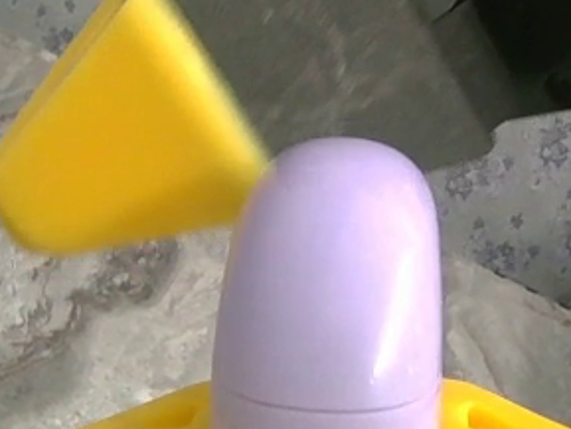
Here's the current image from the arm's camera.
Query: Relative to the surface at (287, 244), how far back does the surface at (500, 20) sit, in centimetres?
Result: 4.6 centimeters.
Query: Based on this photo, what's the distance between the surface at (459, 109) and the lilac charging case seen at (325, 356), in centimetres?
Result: 5.5 centimeters.
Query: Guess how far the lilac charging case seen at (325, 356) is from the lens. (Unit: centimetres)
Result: 6.8 centimeters.
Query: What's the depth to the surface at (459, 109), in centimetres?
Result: 11.0 centimeters.
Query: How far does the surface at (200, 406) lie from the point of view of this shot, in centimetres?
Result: 8.6 centimeters.
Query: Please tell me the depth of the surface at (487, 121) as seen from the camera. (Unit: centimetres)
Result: 11.3 centimeters.
